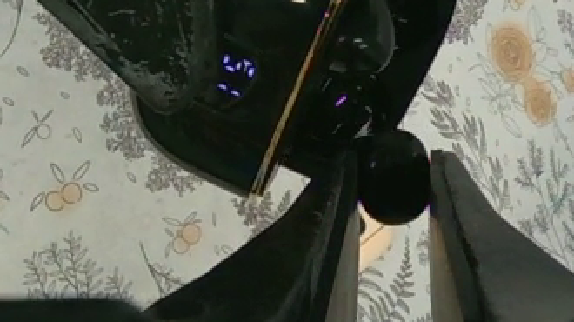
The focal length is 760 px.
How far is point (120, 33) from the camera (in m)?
0.115
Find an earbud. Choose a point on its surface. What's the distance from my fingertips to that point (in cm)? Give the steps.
Where the fingertips would meet: pixel (392, 167), depth ≈ 14.9 cm
Earbud: pixel (395, 167), depth ≈ 14.2 cm
Ahead = object depth - fingertip depth = 14.2 - 14.9 = -0.7 cm
Right of the fingertips ≈ 0.1 cm
Down from the fingertips ≈ -0.1 cm
Total distance = √(ahead² + right² + down²) = √((-0.7)² + 0.1² + (-0.1)²) = 0.7 cm
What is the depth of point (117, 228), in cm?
35.9
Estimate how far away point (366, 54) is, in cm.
12.3
